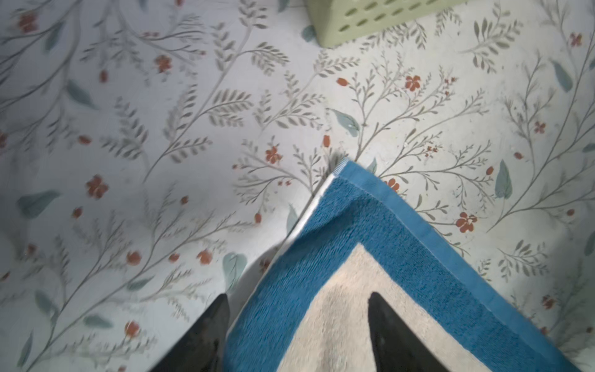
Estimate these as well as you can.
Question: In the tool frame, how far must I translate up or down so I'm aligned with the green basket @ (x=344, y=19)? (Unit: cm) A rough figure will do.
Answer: up by 12 cm

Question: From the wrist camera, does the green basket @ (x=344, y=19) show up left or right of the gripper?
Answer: right

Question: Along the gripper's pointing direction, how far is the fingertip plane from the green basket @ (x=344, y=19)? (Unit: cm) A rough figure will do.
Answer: about 12 cm

